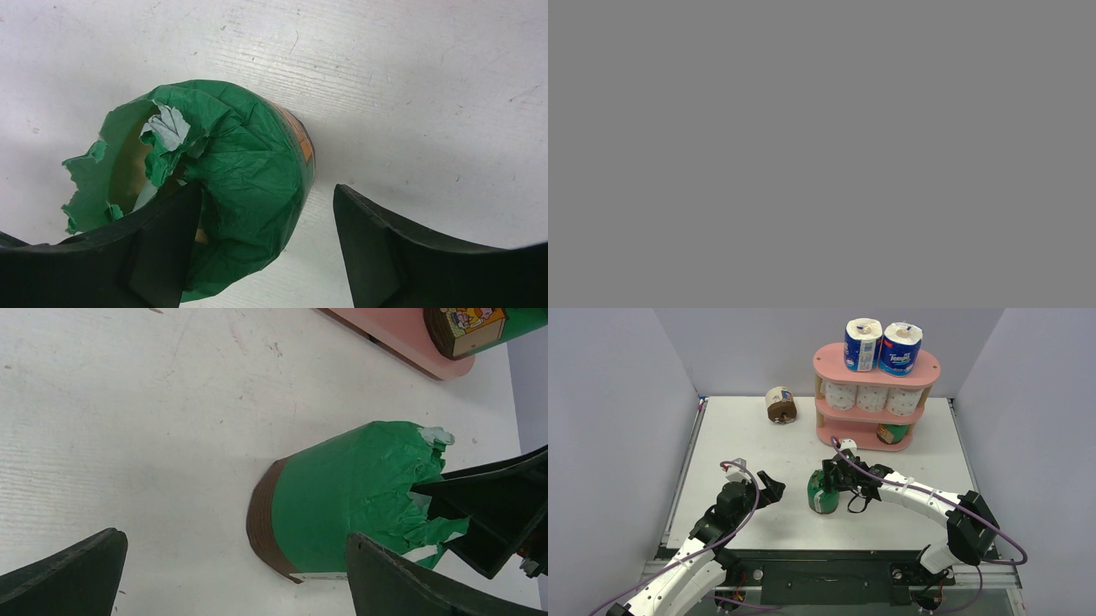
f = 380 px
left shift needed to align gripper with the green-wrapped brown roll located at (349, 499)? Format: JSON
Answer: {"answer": false}
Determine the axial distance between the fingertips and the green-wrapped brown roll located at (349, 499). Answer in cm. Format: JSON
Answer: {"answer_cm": 6.5}
